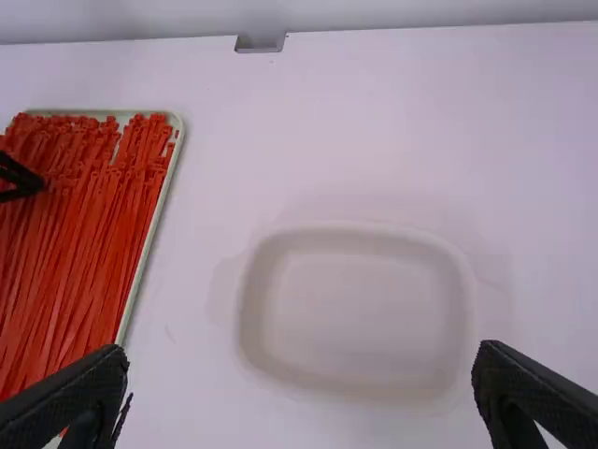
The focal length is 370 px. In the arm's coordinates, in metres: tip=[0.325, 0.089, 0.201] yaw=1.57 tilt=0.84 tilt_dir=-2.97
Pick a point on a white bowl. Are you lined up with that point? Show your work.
White bowl: pixel (356, 311)
Spot straight below the gripper: (359, 368)
Error right in the image ≈ 0.001 m
Error up in the image ≈ 0.047 m
Image right, in the arm's axes = (cos(yaw), sin(yaw)) = (cos(1.57), sin(1.57)) = (0.001, 1.000)
Image up, in the arm's axes = (-sin(yaw), cos(yaw)) = (-1.000, 0.001)
Move = error right · image right + error up · image up = 0.001 · (0.001, 1.000) + 0.047 · (-1.000, 0.001) = (-0.047, 0.001) m
Goal = tip + move = (0.325, 0.089) + (-0.047, 0.001) = (0.278, 0.090) m
Length of the move = √((-0.047)² + 0.001²) = 0.047 m
Lined up (within 0.02 m)? 0.047 ≥ 0.02, so no
